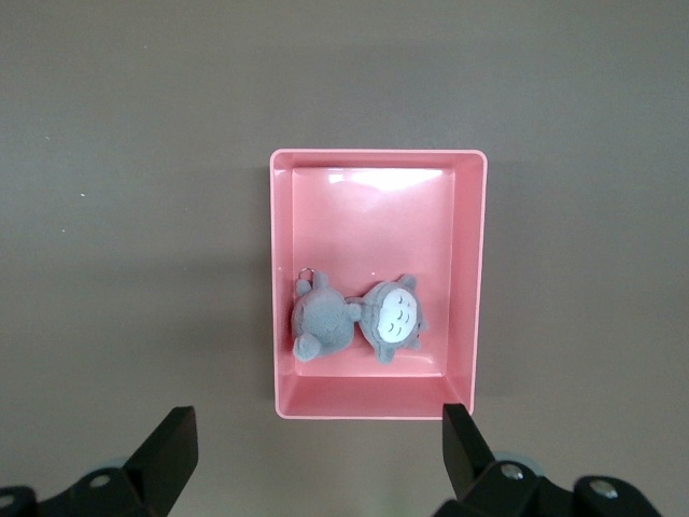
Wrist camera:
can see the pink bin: 1
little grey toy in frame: 1
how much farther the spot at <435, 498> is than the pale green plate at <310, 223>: Not visible
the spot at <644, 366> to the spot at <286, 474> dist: 54.8 centimeters
